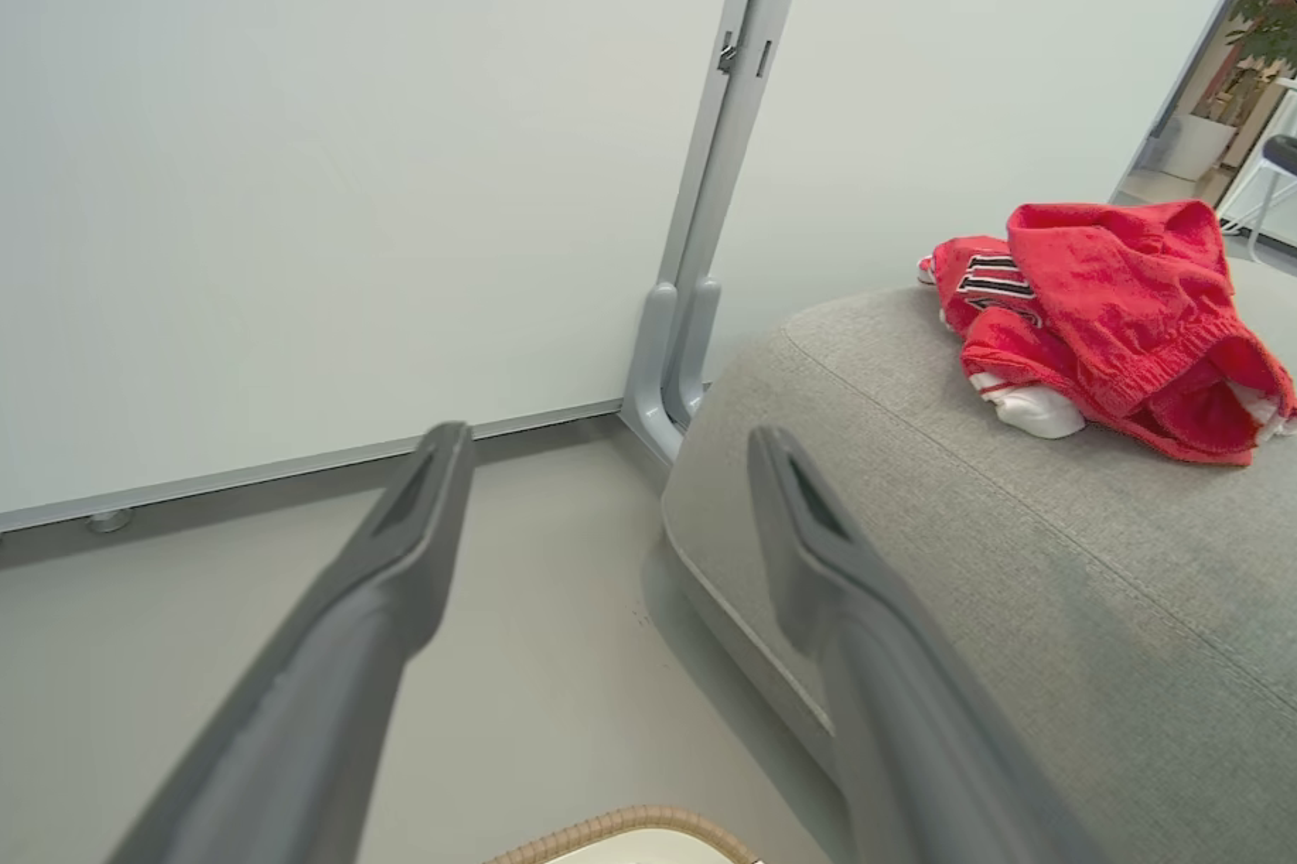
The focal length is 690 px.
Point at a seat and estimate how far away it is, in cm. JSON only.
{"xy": [1098, 603], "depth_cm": 36.8}
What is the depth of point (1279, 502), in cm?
39.0
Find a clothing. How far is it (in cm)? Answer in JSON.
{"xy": [1113, 324], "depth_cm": 38.7}
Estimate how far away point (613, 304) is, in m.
0.81
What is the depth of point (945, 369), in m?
0.48
